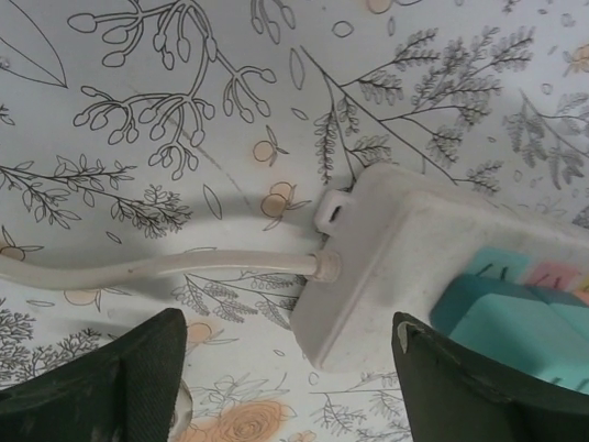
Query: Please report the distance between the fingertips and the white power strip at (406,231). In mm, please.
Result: About 49 millimetres
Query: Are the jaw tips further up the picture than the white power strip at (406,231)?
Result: No
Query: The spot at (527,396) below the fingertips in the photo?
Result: Yes
